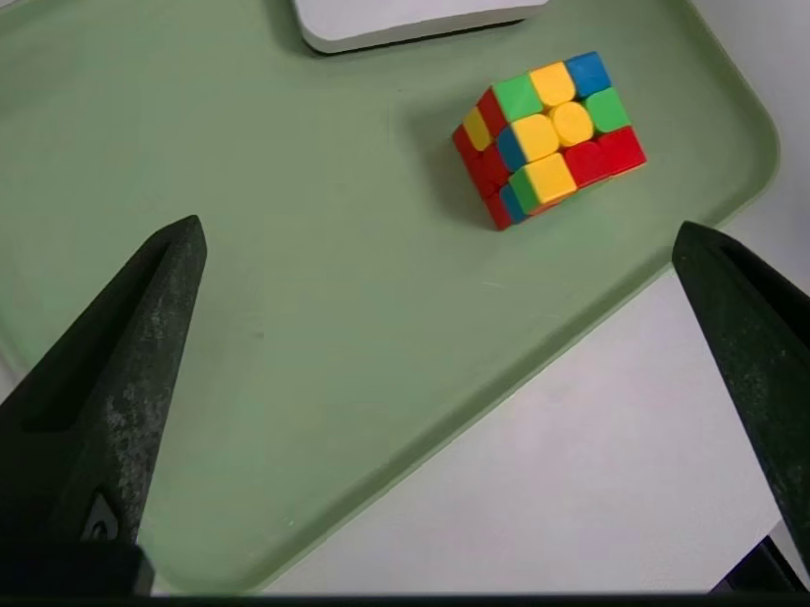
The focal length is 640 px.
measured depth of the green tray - 0.288 metres.
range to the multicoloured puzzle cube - 0.265 metres.
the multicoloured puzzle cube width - 0.075 metres.
